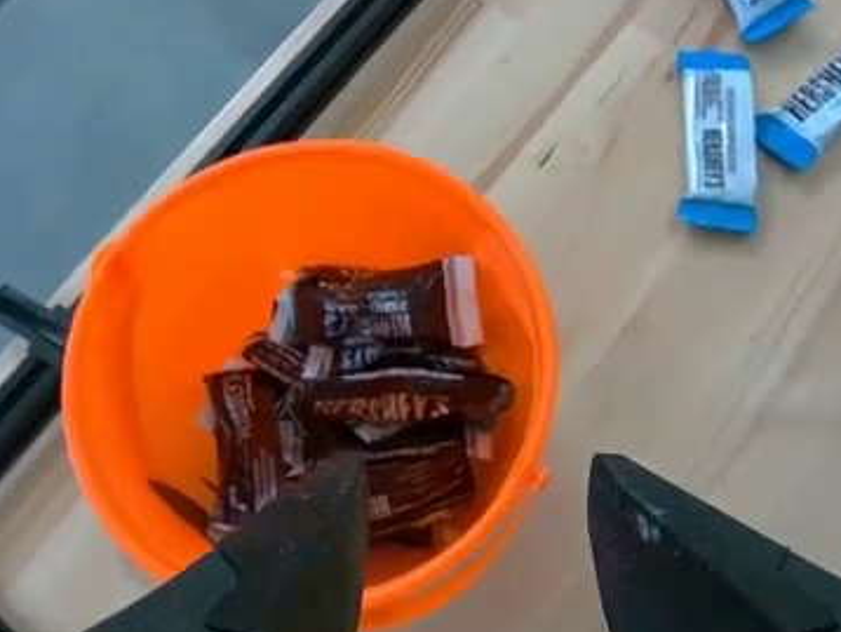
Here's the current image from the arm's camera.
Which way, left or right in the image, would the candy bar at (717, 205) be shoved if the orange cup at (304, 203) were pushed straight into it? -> Right
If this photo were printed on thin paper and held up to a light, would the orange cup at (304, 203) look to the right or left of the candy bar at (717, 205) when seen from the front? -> Left
